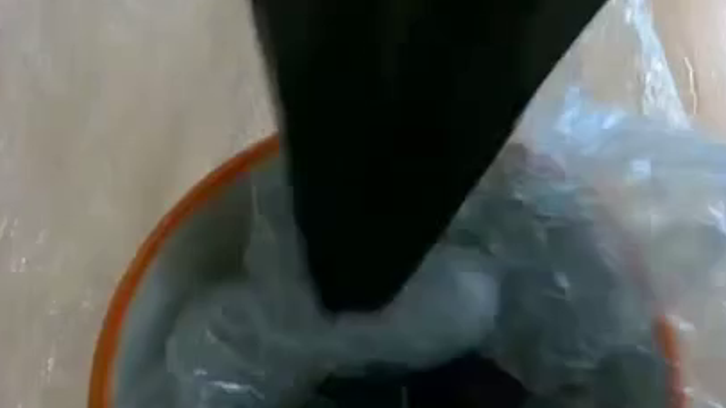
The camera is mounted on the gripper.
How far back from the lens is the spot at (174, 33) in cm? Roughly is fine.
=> 19 cm
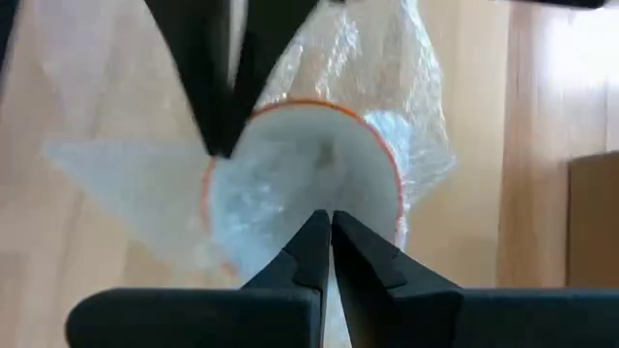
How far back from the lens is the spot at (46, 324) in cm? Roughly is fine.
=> 20 cm
